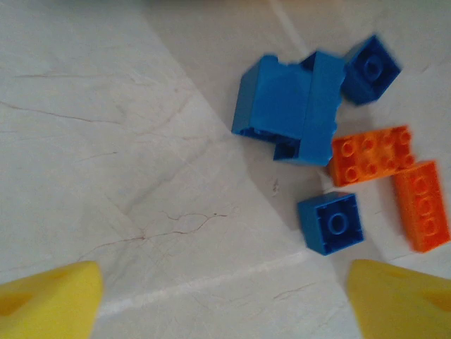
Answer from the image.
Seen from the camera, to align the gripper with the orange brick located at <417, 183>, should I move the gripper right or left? right
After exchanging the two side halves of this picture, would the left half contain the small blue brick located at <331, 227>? yes
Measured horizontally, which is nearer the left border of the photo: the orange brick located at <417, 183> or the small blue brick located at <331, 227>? the small blue brick
